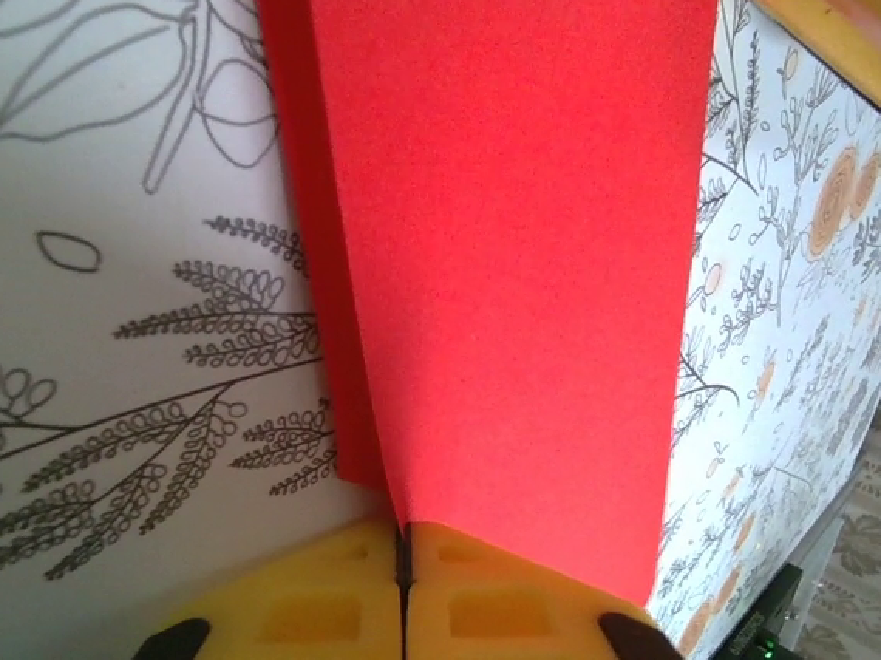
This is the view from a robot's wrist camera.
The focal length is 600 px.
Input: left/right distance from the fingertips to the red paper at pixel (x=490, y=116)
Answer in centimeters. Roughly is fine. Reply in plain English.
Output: 1 cm right, approximately.
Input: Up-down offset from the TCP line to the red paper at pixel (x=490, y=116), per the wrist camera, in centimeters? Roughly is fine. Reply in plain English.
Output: Move 6 cm up.
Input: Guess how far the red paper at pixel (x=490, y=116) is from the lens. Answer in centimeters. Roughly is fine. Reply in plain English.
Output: Its depth is about 8 cm.
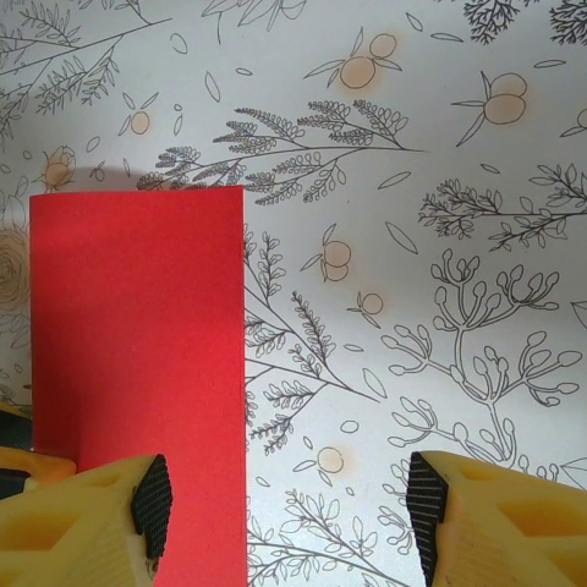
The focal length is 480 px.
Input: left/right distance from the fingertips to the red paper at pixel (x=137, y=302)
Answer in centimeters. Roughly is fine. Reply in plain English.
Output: 6 cm left, approximately.
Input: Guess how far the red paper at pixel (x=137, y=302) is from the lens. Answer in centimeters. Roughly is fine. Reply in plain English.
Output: Its depth is about 18 cm.
